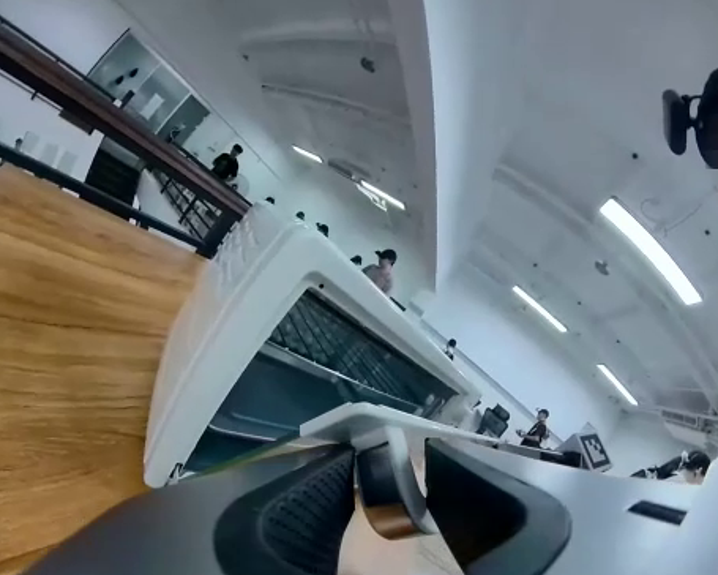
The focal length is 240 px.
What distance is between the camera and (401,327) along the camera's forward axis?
0.648ft

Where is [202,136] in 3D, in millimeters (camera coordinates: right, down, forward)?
(-3238, -3182, 4282)

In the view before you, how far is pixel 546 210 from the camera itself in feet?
8.436

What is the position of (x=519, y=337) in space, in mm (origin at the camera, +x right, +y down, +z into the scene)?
(3376, 969, 4287)

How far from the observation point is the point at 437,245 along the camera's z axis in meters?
3.129

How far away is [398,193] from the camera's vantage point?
4.947 meters

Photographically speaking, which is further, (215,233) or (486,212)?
(486,212)

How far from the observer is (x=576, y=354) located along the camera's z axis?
3.798m

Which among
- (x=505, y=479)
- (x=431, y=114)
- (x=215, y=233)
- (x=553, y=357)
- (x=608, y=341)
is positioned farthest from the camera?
(x=553, y=357)

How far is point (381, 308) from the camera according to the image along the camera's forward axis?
0.178m

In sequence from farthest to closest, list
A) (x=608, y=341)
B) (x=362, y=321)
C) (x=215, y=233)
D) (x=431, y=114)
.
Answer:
1. (x=608, y=341)
2. (x=431, y=114)
3. (x=215, y=233)
4. (x=362, y=321)

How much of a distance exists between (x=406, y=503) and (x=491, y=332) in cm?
526.6

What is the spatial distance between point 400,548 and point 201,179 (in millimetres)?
1140

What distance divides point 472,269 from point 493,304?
2.990 feet

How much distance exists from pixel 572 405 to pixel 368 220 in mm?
6244

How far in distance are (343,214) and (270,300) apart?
602.8 centimetres

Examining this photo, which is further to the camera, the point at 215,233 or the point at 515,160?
the point at 515,160

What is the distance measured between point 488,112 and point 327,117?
3602 mm

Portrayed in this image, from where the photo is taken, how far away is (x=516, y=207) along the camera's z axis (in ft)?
10.024

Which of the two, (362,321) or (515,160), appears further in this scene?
(515,160)

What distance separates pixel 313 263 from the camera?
5.46 inches

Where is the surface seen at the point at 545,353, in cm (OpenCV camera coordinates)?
(391.6, 128.0, 403.1)

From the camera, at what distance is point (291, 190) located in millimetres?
5957
